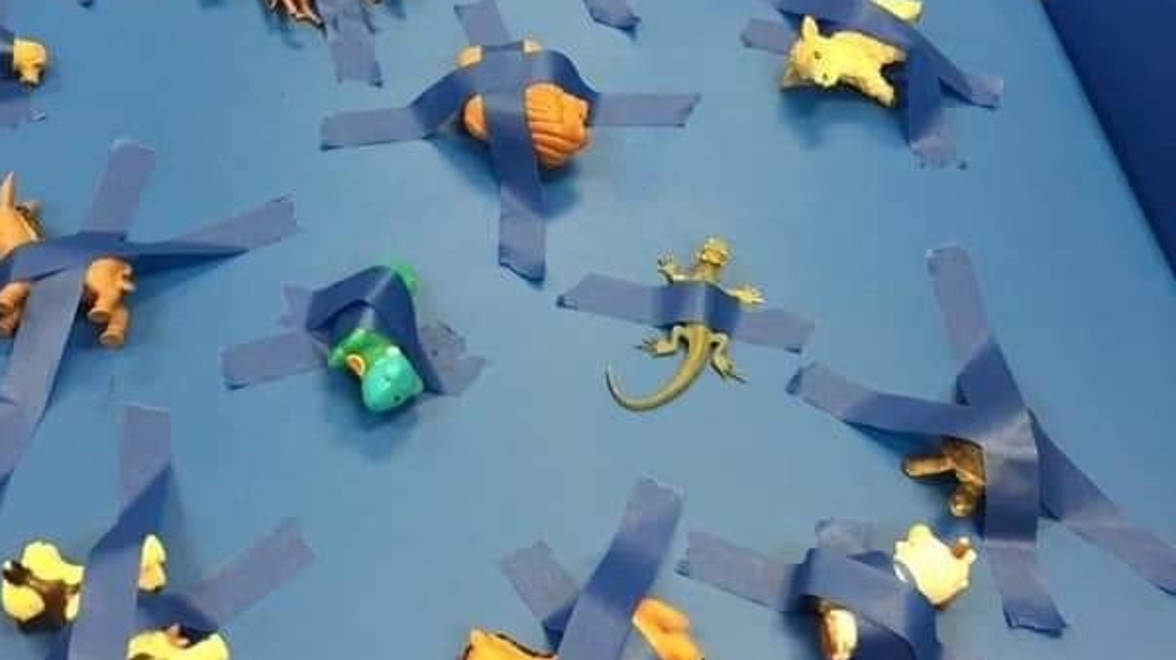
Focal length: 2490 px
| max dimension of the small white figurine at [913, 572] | 81 millimetres |
